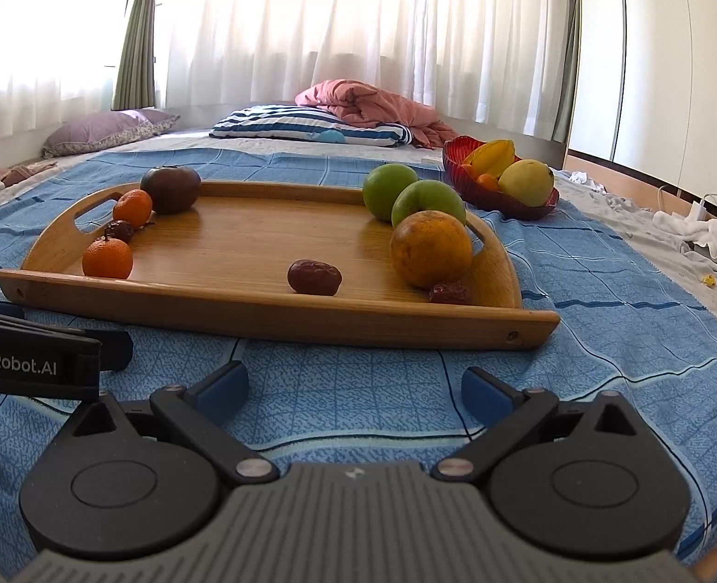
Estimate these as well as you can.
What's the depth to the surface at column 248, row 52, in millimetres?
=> The surface at column 248, row 52 sits about 1330 mm away.
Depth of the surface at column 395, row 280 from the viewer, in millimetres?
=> Estimated at 229 mm.
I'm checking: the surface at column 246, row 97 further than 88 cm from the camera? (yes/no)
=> yes
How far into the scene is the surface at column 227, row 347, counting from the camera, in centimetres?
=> Estimated at 16.2 cm.
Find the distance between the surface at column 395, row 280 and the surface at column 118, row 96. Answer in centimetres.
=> 175.9 cm
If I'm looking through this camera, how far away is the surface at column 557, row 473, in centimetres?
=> It's about 5.0 cm away.
